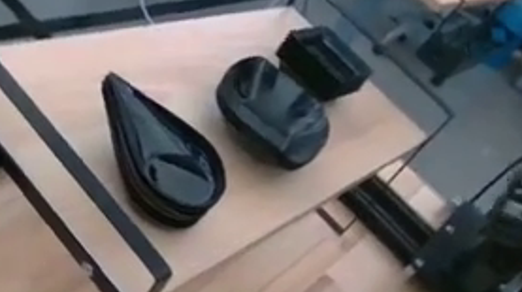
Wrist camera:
grip width for the black teardrop plate: 4.8cm.
viewer distance to the black teardrop plate: 33.9cm.
